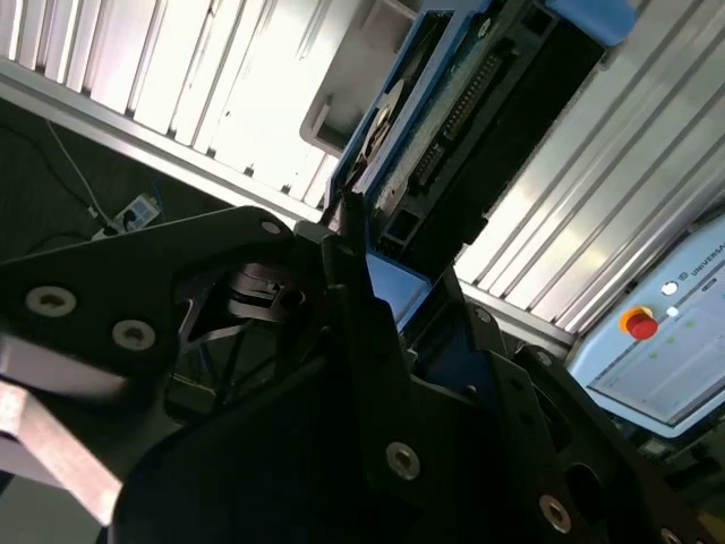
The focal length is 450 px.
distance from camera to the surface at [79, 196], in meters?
1.314 meters.
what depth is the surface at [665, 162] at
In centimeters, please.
45.4 centimeters.
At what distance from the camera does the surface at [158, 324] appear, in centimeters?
6.9 centimeters.
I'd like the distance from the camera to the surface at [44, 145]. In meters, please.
1.241 meters.
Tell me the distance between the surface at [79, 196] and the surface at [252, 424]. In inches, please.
59.3 inches.
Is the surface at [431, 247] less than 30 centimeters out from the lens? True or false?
True.
